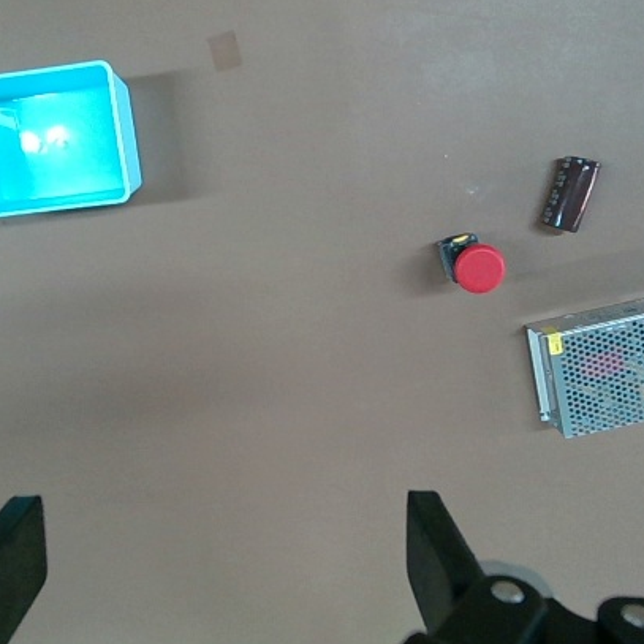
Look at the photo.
[request] Figure out if the end effector must move up or down in its own image frame to point at the red button located at (x=480, y=271).
[reply] Looks like up.
[request] Horizontally speaking, is the red button located at (x=480, y=271) right of the tool tip? Answer yes or no.
[reply] yes
[request] Ignoring left-right and up-down, how far ahead of the fingers along the gripper's pointing direction is the red button located at (x=480, y=271)? Report lengths in cm.
[reply] About 31.6 cm.
